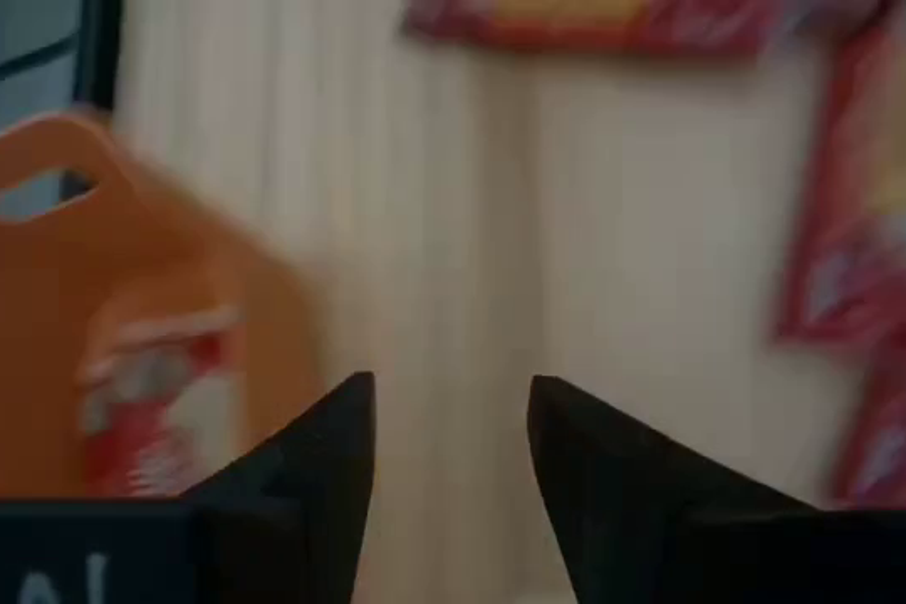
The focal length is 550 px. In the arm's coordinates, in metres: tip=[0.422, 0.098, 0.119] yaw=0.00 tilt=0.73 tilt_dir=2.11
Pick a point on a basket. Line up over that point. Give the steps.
Basket: pixel (22, 319)
Going straight down, the gripper lands at: (566, 427)
Error right in the image ~ -0.262 m
Error up in the image ~ 0.058 m
Image right, in the arm's axes = (cos(yaw), sin(yaw)) = (cos(0.00), sin(0.00)) = (1.000, 0.000)
Image up, in the arm's axes = (-sin(yaw), cos(yaw)) = (0.000, 1.000)
Move = error right * image right + error up * image up = -0.262 * (1.000, 0.000) + 0.058 * (0.000, 1.000) = (-0.262, 0.058) m
New position = tip + move = (0.422, 0.098) + (-0.262, 0.058) = (0.160, 0.156) m
Length of the move = sqrt((-0.262)**2 + 0.058**2) = 0.268 m
Lined up already (within 0.02 m)? 0.268 >= 0.02, so no
